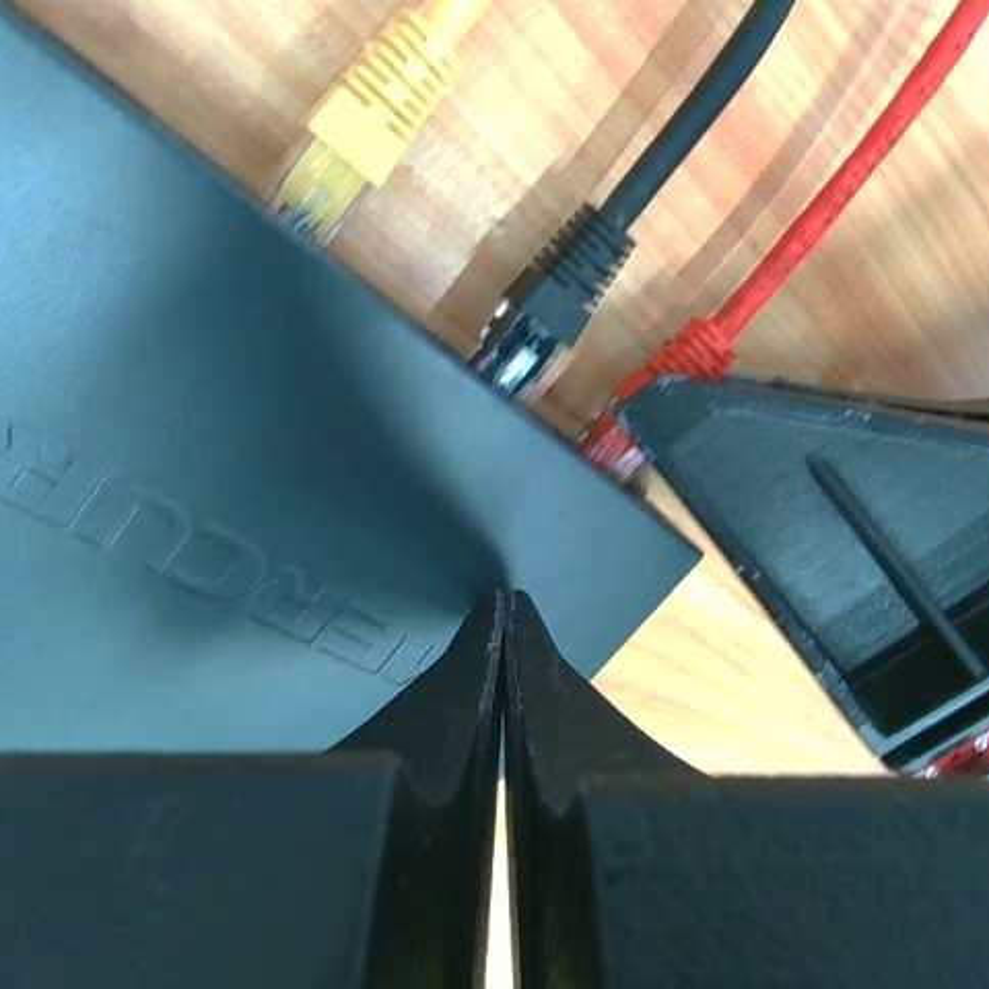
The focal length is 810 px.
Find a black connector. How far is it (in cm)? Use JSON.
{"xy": [544, 310], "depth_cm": 13.5}
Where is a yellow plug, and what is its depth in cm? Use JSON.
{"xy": [371, 114], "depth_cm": 11.6}
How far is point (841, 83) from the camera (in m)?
0.153
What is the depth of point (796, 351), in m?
0.178
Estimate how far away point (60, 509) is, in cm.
11.4
